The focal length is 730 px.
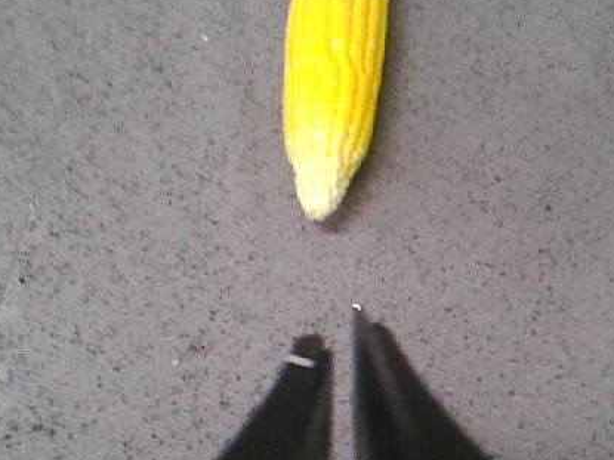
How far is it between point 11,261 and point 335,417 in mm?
157

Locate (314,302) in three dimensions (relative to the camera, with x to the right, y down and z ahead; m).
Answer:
(0.003, 0.031, 0.312)

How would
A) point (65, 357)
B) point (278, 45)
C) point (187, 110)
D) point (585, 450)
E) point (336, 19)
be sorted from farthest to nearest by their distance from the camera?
point (278, 45) > point (187, 110) > point (336, 19) > point (65, 357) > point (585, 450)

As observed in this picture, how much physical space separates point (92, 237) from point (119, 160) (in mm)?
44

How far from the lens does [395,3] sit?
417 millimetres

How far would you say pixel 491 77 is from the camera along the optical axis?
1.255ft

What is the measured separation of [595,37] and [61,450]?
336 mm

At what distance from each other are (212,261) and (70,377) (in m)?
0.07

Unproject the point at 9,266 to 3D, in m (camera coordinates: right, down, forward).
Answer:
(-0.128, 0.016, 0.323)

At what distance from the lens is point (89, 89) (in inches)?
15.00

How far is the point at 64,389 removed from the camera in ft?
0.96

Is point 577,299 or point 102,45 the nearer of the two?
point 577,299

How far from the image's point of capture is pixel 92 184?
347 mm

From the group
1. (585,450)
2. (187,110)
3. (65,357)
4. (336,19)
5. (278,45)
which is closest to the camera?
(585,450)

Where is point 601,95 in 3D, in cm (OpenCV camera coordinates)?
(15.4, -7.0, 37.4)

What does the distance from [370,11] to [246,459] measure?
0.30 m

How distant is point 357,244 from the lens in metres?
0.33

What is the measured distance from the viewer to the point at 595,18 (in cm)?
40.8

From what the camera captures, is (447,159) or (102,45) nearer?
(447,159)

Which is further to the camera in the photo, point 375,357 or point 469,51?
point 469,51

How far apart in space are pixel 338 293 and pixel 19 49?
226 millimetres

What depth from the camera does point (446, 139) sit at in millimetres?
359

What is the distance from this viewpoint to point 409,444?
4.02 inches
